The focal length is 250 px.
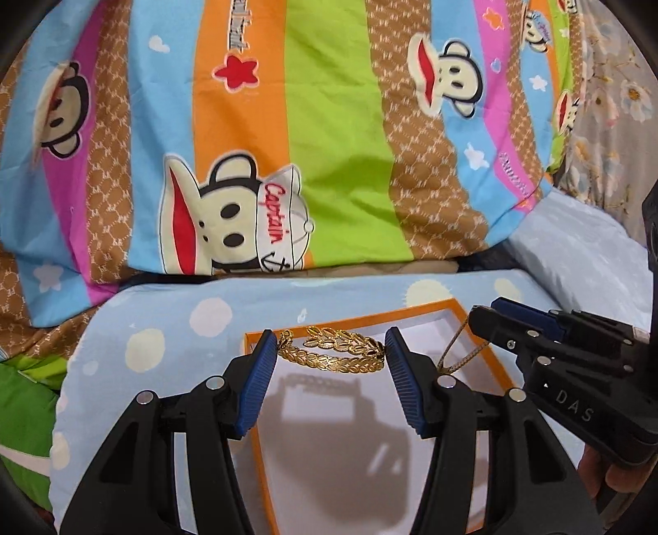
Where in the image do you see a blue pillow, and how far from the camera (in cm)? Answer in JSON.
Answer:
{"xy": [173, 329], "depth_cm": 21.9}

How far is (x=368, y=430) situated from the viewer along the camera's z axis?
0.536 ft

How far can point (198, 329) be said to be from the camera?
22.3 centimetres

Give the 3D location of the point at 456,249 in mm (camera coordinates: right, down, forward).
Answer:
(206, -28, 372)

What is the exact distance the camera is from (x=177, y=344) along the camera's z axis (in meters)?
0.21

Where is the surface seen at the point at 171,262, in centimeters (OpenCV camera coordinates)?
(-21.2, -0.7, 29.5)

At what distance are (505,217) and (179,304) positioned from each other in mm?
514

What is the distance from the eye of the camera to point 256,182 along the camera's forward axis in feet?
1.04

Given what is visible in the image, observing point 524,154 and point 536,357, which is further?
point 524,154

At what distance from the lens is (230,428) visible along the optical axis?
6.2 cm

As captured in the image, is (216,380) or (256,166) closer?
(216,380)

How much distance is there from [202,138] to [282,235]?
0.17 m

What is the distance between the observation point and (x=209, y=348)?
0.21 m

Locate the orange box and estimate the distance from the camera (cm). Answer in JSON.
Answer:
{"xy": [500, 373], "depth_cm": 17.3}

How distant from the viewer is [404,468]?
0.14 m

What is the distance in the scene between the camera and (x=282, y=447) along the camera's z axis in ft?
0.49

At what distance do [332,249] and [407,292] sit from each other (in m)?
0.12

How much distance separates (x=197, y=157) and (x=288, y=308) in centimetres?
21.5

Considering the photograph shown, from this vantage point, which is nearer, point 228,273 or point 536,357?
point 536,357
